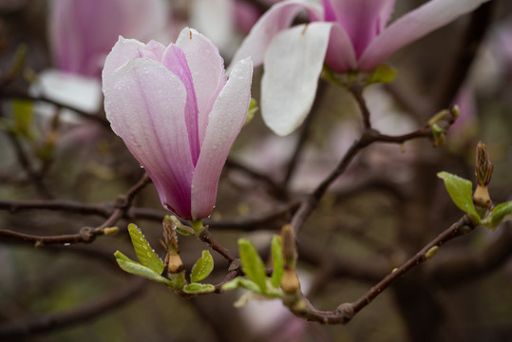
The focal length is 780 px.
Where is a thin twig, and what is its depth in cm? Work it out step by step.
Position in the image: (384, 283)
Opposite edges: (308, 319), (473, 224)
Size in pixels = √((473 − 308)² + (319 − 224)²) = 190 px
Real size ≈ 8.2 cm
Depth = focal length × real size / size in pixels = 780 × 8.2 / 190 = 33.7 cm
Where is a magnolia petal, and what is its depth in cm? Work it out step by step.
Position in the image: (220, 137)
Opposite edges: (194, 218), (247, 59)
Size in pixels = √((247 − 194)² + (218 − 59)²) = 168 px
Real size ≈ 7.1 cm
Depth = focal length × real size / size in pixels = 780 × 7.1 / 168 = 33.0 cm
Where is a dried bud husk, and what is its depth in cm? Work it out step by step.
Position in the image: (483, 177)
Opposite edges: (483, 142), (484, 208)
Size in pixels = √((484 − 483)² + (208 − 142)²) = 66 px
Real size ≈ 2.8 cm
Depth = focal length × real size / size in pixels = 780 × 2.8 / 66 = 33.1 cm
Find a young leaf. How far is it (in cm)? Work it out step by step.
Position in the image: (139, 269)
Opposite edges: (114, 256), (172, 285)
Size in pixels = √((172 − 114)² + (285 − 256)²) = 65 px
Real size ≈ 2.7 cm
Depth = focal length × real size / size in pixels = 780 × 2.7 / 65 = 32.4 cm
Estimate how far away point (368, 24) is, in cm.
41.0
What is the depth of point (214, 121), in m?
0.325
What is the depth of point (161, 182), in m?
0.342
